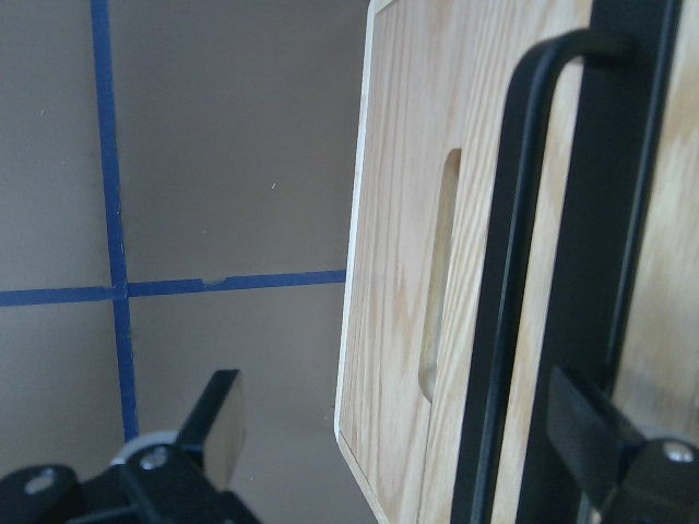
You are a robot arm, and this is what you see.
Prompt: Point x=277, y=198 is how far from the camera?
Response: About 369 mm.

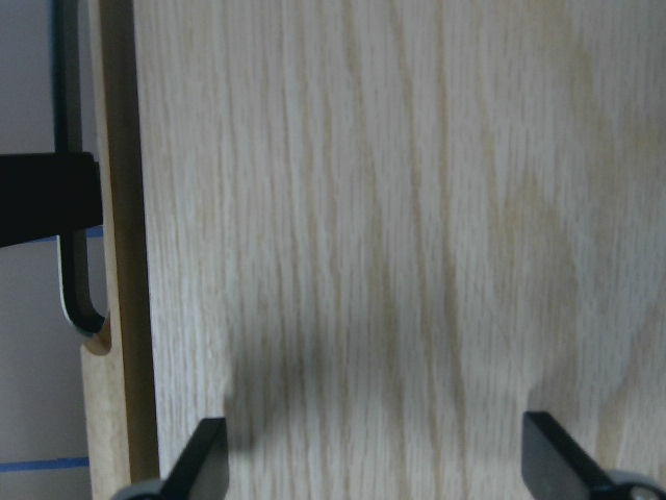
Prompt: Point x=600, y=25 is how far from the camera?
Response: About 136 mm.

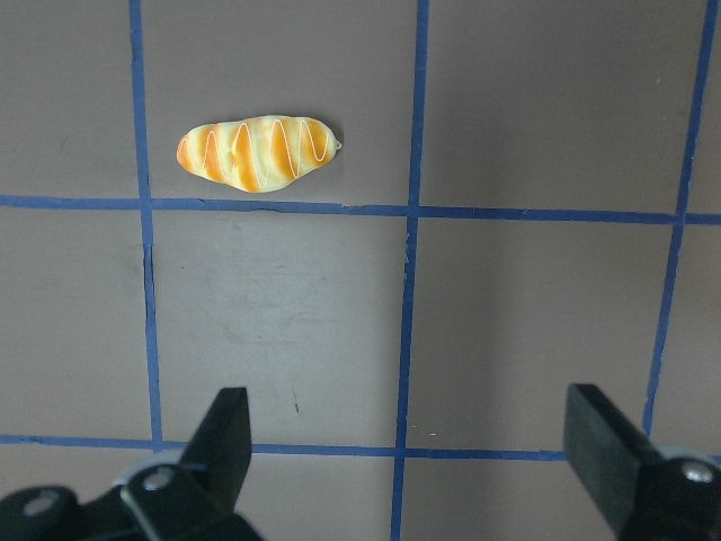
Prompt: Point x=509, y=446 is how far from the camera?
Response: About 524 mm.

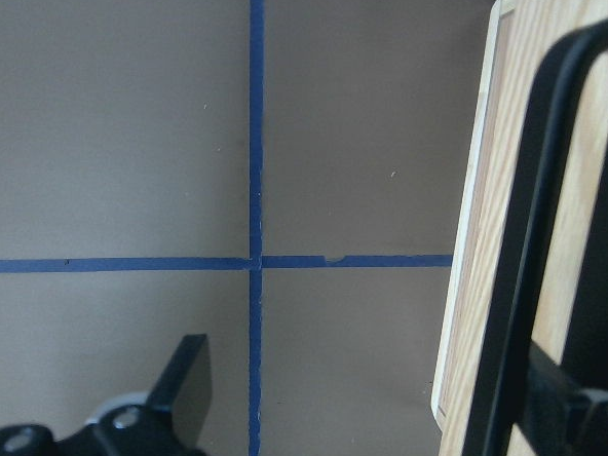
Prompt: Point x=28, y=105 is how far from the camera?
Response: About 340 mm.

